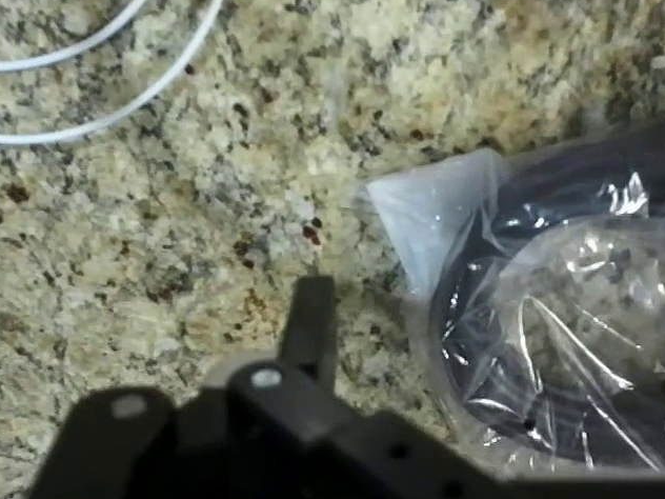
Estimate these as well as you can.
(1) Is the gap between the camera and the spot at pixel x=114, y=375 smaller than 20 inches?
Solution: yes
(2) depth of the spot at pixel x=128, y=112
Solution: 10.0 inches
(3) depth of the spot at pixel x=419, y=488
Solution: 3.4 inches
